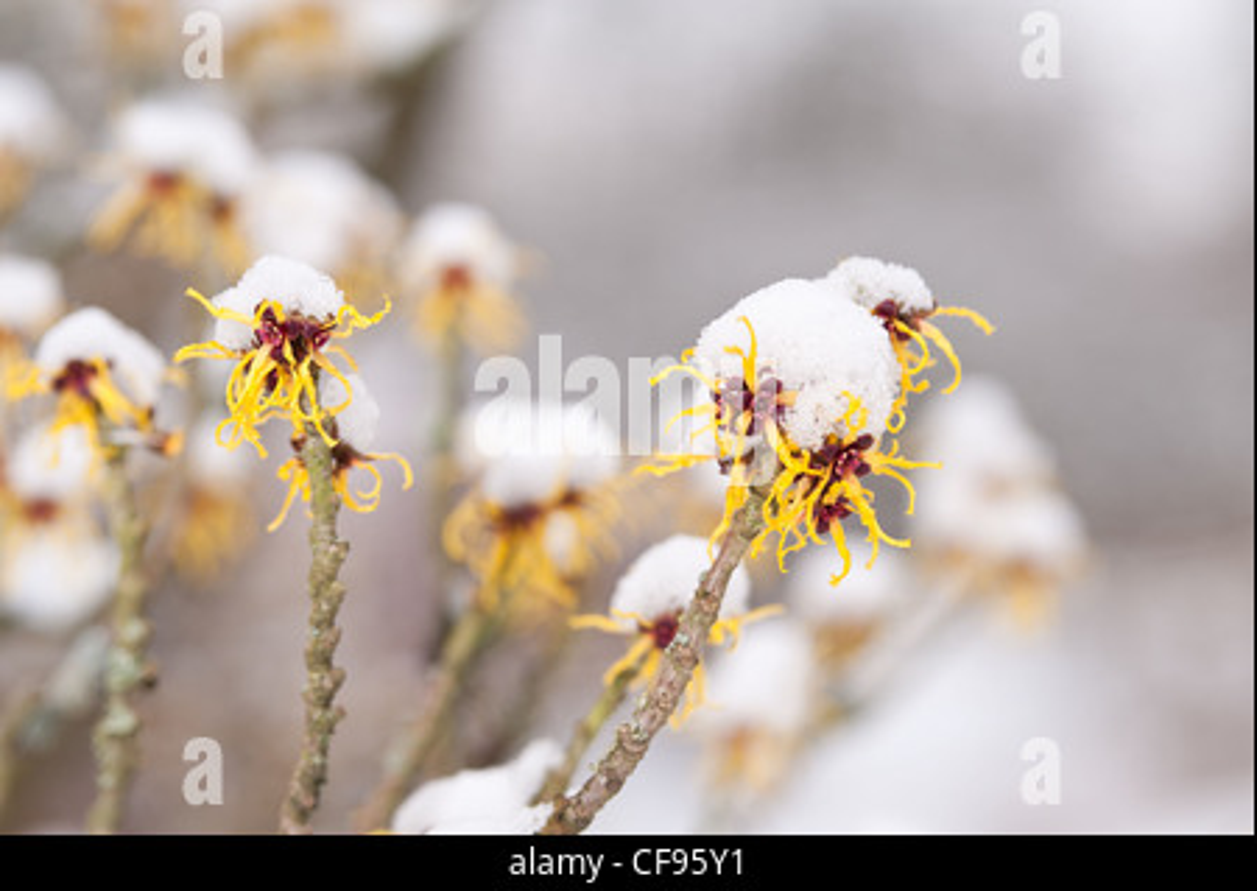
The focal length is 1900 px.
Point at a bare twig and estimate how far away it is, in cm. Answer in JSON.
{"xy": [319, 641], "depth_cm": 23.6}
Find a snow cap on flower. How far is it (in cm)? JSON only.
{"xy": [808, 358], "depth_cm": 22.1}
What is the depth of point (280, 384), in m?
0.229
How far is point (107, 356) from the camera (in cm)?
28.0
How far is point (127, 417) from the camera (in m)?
0.281
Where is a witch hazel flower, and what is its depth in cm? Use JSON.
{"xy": [797, 414], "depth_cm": 22.2}
